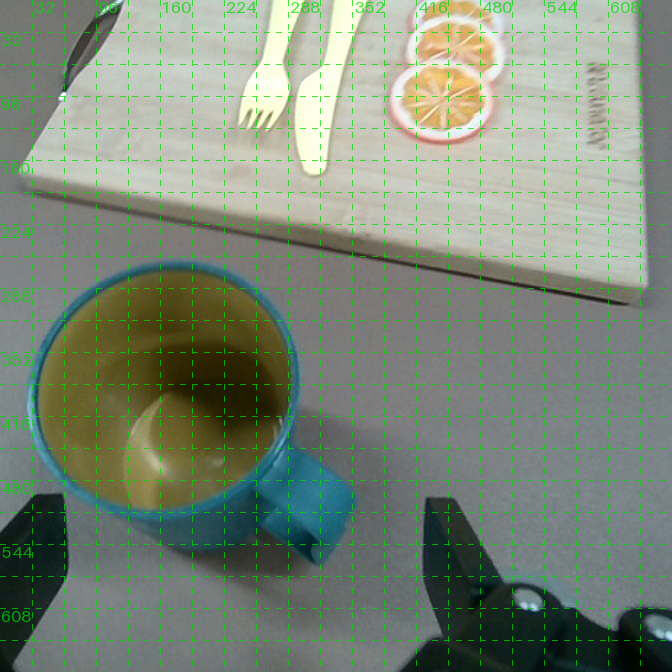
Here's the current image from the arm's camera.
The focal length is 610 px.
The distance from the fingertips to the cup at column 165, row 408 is twelve centimetres.
